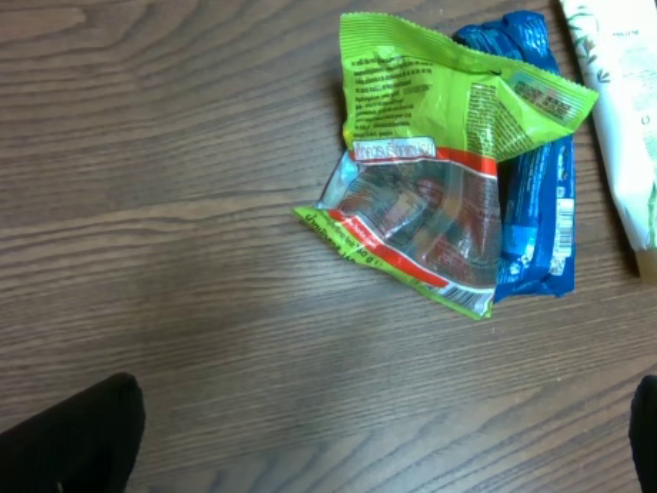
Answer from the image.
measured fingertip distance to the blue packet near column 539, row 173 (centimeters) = 21.7
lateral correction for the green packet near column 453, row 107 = right
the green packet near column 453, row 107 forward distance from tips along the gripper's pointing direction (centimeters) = 18.0
